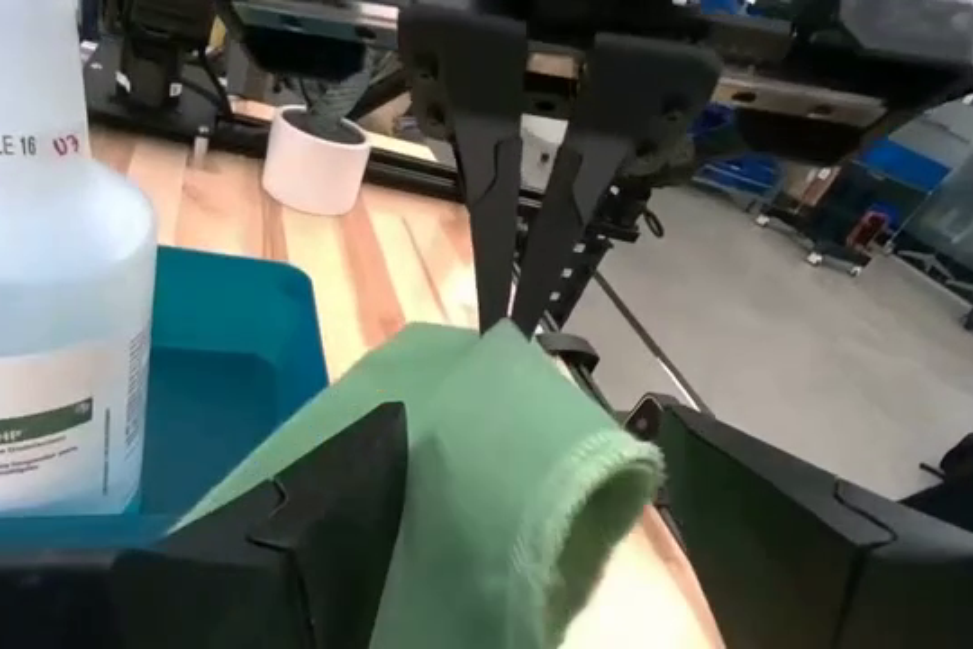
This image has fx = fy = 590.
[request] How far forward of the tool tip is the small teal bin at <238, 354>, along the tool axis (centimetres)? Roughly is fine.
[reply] 26 cm
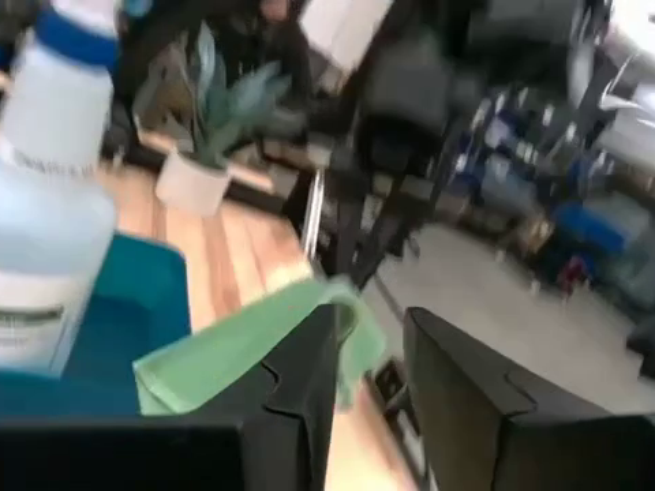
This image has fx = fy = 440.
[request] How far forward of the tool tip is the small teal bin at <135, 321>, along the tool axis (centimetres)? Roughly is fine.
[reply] 28 cm
